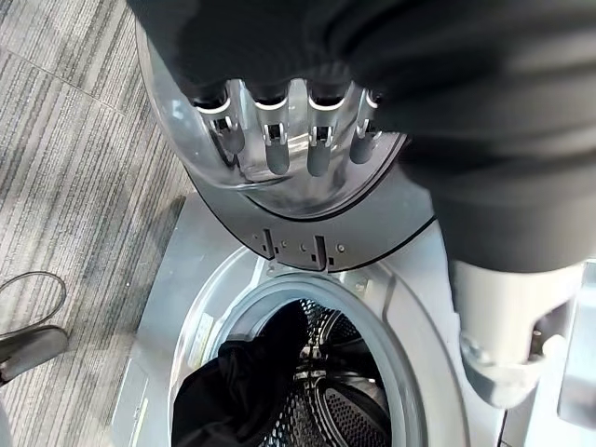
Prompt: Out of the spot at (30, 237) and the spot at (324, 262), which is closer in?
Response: the spot at (324, 262)

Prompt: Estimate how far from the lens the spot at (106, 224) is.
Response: ~550 mm

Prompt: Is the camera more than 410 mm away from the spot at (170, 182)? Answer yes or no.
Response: yes

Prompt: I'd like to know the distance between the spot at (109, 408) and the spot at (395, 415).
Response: ~579 mm

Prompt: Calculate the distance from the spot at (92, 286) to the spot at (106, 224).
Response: ~119 mm

